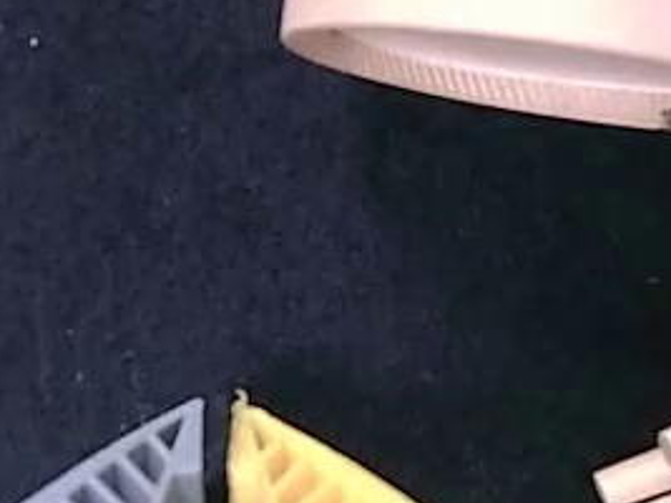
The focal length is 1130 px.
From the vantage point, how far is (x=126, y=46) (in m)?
0.164

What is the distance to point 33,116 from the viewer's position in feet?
0.535

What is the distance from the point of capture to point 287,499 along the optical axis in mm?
121

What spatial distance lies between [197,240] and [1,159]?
0.031 m

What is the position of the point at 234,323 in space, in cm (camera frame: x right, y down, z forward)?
(-1.4, 1.0, 16.0)

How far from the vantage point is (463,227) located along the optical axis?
0.160m

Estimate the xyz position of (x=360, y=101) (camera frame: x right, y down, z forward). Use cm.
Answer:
(0.4, -2.1, 16.2)

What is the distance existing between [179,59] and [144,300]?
35 mm

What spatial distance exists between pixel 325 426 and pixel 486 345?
0.025 m

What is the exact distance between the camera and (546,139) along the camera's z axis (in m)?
0.161

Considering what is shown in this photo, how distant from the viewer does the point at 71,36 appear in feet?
0.537

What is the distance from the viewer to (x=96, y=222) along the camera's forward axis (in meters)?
0.162

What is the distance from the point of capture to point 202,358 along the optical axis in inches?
6.32

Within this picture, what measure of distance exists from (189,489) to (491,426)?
47 mm

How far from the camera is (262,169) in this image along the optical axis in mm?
162

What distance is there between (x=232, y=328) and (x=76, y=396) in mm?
25

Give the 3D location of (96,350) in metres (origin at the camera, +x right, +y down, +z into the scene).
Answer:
(-0.034, 0.014, 0.162)
